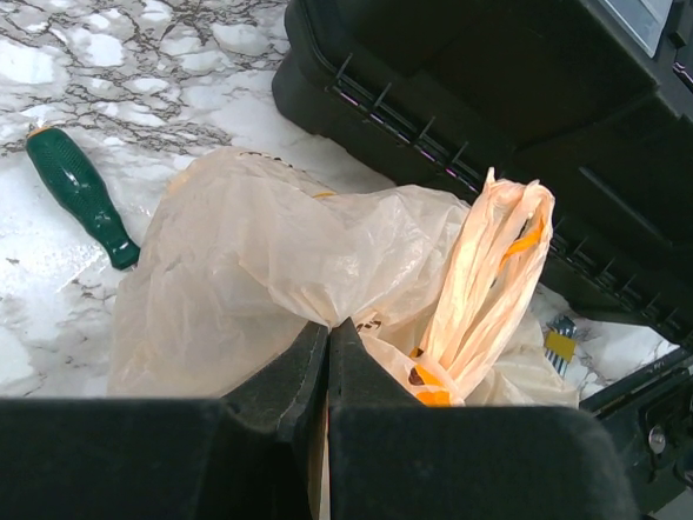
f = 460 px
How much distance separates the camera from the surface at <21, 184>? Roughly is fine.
26 cm, roughly.
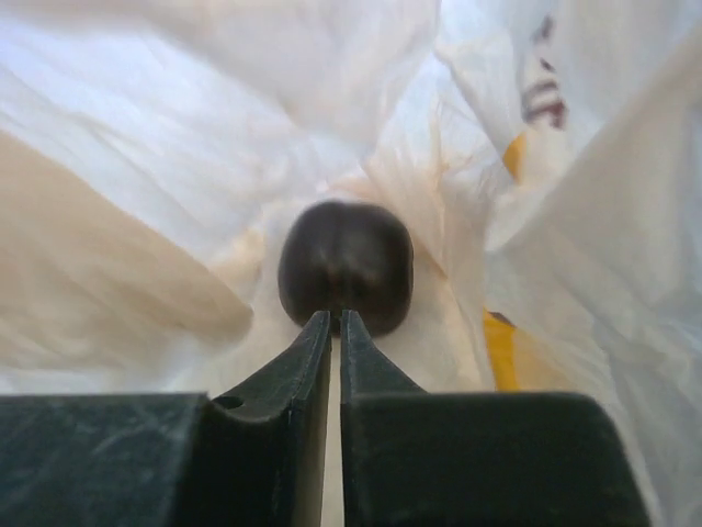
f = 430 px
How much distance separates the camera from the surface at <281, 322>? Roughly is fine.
22 cm, roughly.
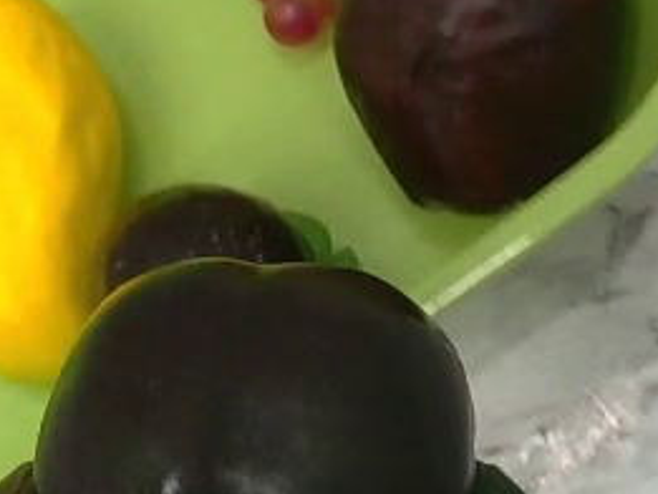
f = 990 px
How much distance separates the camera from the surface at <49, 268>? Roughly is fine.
28 cm, roughly.
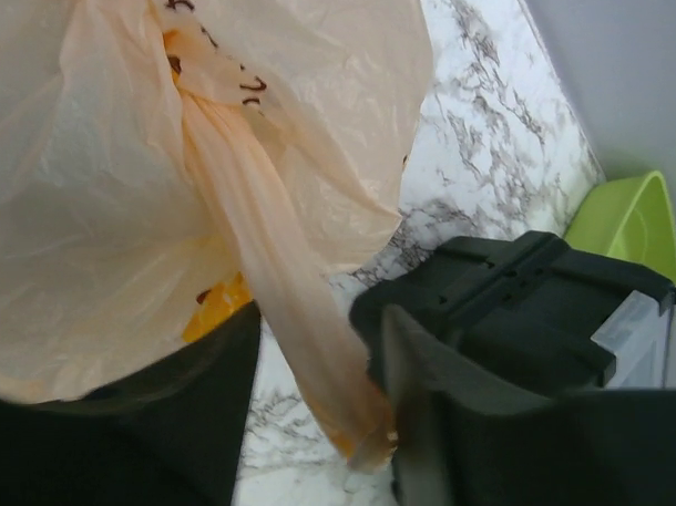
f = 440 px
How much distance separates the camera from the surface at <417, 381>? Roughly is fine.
9 cm, roughly.
